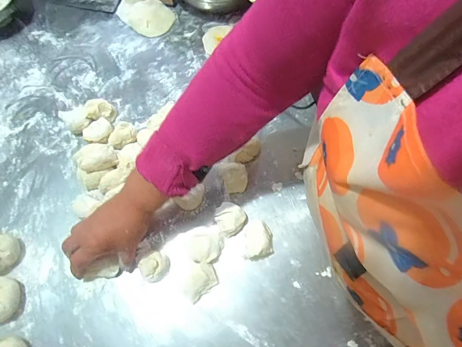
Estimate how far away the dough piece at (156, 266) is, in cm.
47.7
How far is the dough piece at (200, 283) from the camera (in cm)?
47.1
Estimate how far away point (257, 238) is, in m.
0.480
